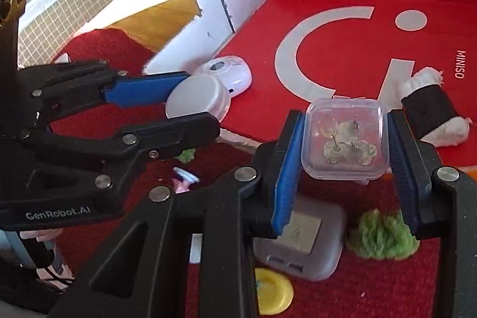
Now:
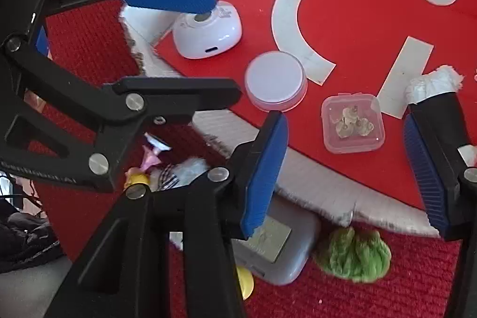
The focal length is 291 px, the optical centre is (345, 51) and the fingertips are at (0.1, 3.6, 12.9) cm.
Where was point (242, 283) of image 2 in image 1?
[281, 290]
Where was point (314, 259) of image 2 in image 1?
[348, 245]
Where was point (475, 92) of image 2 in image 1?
[457, 85]
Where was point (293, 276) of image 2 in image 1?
[330, 268]
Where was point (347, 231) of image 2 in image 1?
[373, 211]
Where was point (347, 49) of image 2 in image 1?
[342, 77]
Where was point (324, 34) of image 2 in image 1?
[321, 70]
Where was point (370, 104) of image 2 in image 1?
[370, 112]
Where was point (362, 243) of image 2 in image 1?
[389, 217]
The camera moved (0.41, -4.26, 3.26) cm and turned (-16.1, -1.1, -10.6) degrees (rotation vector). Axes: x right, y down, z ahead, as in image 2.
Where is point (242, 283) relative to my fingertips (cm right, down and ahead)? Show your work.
In image 1: (281, 290)
Lens distortion: too large to triangulate
Depth by eye ~ 11.3 cm
Right of the camera ~ -5.6 cm
Down from the camera ~ 12.7 cm
Offset = (right, down, depth) - fingertips = (-5.6, 12.7, 11.3) - (0.1, 3.6, 12.9) = (-5.7, 9.1, -1.6) cm
If I closed now, would that point be between the fingertips? no
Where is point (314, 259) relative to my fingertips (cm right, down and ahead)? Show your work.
In image 1: (348, 245)
Lens distortion: too large to triangulate
Depth by eye ~ 12.0 cm
Right of the camera ~ -1.5 cm
Down from the camera ~ 10.6 cm
Offset = (right, down, depth) - fingertips = (-1.5, 10.6, 12.0) - (0.1, 3.6, 12.9) = (-1.6, 7.0, -0.9) cm
If I closed now, would that point be between the fingertips? no
